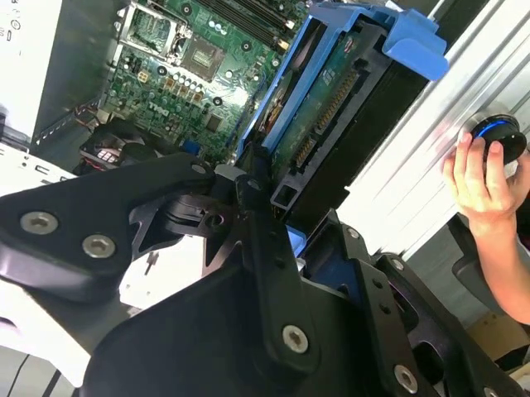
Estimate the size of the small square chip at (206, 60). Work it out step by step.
Real span ~ 4.1 cm
Edges: (186, 50), (219, 67)
Apparent span = sqrt((219 - 186)**2 + (67 - 50)**2) = 37 px
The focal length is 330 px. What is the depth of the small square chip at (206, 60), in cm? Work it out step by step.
Distance = focal length * real span / apparent span = 330 * 4.1 / 37 = 36.6 cm
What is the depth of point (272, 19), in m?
0.356
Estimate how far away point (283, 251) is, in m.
0.086
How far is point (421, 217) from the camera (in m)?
0.532
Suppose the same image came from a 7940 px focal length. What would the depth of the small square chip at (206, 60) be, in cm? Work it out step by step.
Distance = focal length * real span / apparent span = 7940 * 4.1 / 37 = 879.8 cm
